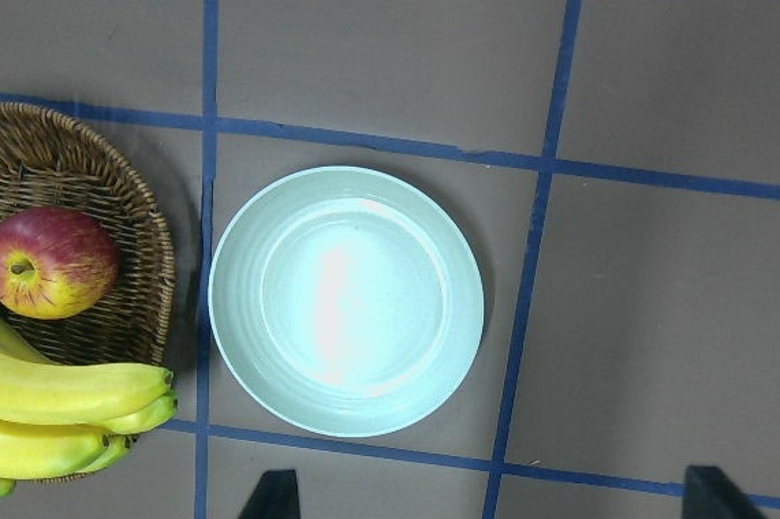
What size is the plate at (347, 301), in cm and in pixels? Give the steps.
Physical size ≈ 19.7 cm
Edges: (208, 301), (484, 301)
Size in the image = 484 - 208 = 276 px
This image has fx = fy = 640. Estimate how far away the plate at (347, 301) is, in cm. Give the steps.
Distance from the camera = focal length * physical size / size in the image = 640 * 19.7 / 276 = 45.7 cm
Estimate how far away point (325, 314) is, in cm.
47.4
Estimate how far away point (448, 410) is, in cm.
49.9
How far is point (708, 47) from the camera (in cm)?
41.9
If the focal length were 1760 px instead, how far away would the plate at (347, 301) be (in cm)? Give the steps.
Distance from the camera = focal length * physical size / size in the image = 1760 * 19.7 / 276 = 125.6 cm
